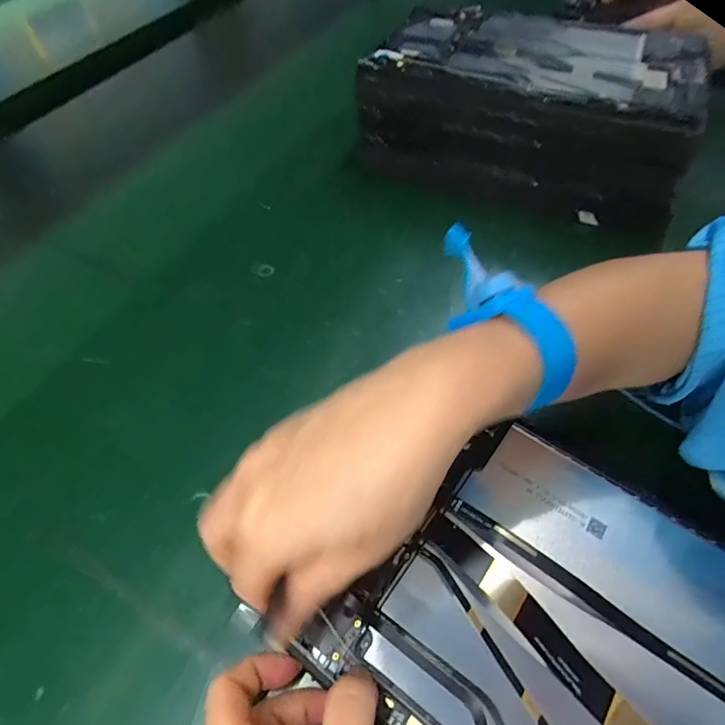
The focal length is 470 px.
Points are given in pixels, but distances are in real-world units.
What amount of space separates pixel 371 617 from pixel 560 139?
32.5 cm

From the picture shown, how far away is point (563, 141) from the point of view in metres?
0.332

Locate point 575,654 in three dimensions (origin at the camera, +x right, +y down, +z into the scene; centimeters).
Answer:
(8.6, 11.8, 19.2)

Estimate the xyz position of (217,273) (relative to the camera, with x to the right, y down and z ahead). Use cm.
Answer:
(-49.0, -30.1, 160.0)

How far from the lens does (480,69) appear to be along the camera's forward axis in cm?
35.0

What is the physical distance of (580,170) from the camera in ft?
1.111

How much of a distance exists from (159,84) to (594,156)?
1.376 metres

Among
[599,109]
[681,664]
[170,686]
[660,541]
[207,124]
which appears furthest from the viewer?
[207,124]

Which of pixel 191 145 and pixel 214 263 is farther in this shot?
pixel 214 263

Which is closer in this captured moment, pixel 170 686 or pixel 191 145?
pixel 170 686

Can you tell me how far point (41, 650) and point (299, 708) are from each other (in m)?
0.122

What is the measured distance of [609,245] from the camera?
38.5 cm

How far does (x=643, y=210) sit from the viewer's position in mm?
354

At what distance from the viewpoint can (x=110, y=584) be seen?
0.230 meters

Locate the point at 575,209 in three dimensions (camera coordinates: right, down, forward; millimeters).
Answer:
(163, -118, 364)

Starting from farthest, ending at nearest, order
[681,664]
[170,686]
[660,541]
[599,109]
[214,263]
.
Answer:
1. [214,263]
2. [599,109]
3. [660,541]
4. [170,686]
5. [681,664]

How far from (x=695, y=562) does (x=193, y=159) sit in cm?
160.6

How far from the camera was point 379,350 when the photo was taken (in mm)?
308

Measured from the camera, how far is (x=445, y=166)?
1.279 ft

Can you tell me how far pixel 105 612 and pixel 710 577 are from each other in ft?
1.009

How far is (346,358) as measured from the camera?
1.004 feet

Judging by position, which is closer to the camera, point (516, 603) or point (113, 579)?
point (516, 603)

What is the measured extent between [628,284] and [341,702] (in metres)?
0.193
